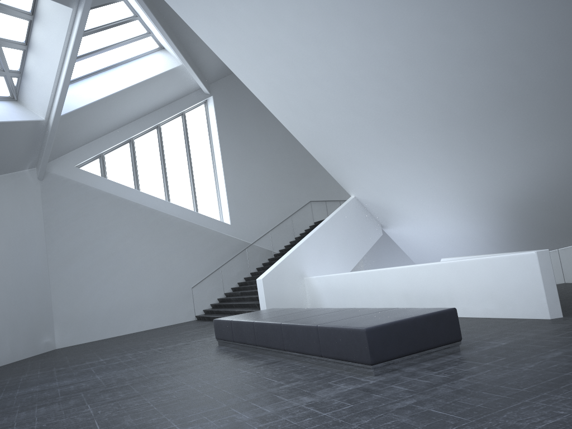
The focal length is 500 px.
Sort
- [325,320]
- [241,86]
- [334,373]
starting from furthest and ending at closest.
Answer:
1. [241,86]
2. [325,320]
3. [334,373]

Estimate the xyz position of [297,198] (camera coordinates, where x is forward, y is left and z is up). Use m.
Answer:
(24.59, -0.57, 0.82)

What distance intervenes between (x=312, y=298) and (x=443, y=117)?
6668mm

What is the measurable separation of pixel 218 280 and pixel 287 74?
10435 mm

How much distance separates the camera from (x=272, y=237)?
2300 centimetres

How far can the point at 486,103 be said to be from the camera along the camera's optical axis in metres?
9.34

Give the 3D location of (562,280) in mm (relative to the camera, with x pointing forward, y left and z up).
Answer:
(12932, -7211, -1714)

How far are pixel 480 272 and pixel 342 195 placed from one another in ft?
59.2

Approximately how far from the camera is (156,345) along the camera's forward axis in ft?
41.4

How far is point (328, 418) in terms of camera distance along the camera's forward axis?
14.8 feet

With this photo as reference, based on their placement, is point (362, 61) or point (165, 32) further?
point (165, 32)

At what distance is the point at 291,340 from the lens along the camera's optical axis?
7586mm

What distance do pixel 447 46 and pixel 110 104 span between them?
12.5 meters

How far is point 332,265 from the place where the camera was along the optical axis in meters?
16.3

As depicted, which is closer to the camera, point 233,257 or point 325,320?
point 325,320

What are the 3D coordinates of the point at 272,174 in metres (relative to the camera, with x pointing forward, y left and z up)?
(23.77, 0.63, 1.94)

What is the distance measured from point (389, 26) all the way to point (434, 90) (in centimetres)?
172

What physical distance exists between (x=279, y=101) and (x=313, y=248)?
4646 millimetres

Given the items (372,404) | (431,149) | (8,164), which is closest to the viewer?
(372,404)

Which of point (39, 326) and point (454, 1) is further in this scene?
point (39, 326)

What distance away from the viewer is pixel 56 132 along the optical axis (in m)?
16.0

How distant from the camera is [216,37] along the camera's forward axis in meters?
13.2

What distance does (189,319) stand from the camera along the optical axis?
761 inches
